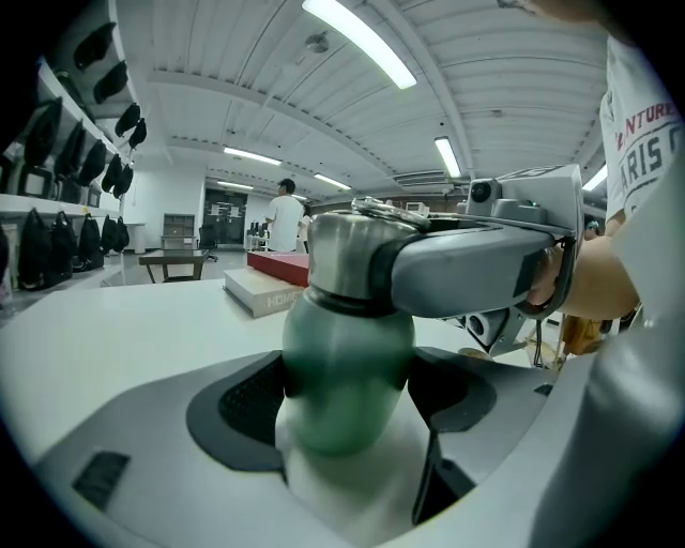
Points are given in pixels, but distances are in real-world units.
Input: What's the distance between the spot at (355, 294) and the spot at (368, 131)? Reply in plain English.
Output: Somewhere around 3318 mm.
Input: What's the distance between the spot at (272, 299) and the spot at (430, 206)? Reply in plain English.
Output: Somewhere around 4539 mm.
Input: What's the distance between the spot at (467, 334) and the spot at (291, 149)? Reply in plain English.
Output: Somewhere around 4250 mm.
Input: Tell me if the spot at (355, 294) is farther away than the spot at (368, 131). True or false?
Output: False.
